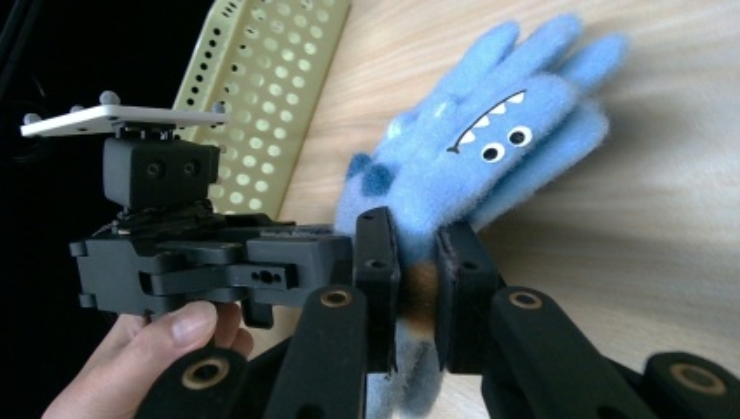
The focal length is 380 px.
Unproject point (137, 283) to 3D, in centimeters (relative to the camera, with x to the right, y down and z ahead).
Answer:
(-8.7, 2.8, 14.2)

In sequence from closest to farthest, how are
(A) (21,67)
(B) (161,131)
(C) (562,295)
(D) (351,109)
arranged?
1. (C) (562,295)
2. (B) (161,131)
3. (D) (351,109)
4. (A) (21,67)

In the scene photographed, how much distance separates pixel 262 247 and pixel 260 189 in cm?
17.6

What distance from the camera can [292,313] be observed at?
0.256 m

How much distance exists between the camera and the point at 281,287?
128 mm

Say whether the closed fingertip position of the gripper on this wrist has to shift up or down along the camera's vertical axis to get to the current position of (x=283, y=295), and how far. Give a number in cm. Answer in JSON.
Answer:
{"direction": "down", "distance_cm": 2.4}

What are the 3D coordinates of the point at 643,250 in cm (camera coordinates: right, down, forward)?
(7.7, 1.2, 10.5)

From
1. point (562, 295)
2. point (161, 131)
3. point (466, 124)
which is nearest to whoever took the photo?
point (466, 124)

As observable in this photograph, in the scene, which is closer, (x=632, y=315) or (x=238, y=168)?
(x=632, y=315)

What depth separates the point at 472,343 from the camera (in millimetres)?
71

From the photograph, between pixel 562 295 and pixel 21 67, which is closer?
pixel 562 295

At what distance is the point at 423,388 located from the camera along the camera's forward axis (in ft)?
0.302

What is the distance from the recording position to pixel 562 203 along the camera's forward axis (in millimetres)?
128

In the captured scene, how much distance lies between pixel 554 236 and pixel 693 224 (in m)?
0.037

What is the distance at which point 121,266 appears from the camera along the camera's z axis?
0.146 meters

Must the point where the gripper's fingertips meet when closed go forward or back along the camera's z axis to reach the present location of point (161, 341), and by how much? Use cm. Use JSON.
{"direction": "forward", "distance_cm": 3.6}

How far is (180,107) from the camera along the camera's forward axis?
43.3 cm

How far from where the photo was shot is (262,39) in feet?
0.939

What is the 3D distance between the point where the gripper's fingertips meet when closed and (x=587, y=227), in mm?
60

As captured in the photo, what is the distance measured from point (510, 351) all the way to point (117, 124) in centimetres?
18.2

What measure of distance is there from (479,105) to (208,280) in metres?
0.108

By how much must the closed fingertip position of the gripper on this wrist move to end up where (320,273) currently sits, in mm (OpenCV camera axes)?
(-25, 14, 12)

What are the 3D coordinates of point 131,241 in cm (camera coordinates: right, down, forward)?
(-9.1, 1.2, 14.5)

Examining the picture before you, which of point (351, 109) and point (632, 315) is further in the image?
point (351, 109)

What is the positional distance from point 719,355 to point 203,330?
6.29 inches

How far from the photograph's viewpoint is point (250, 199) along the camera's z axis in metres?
0.296

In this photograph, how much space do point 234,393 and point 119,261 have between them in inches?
5.03
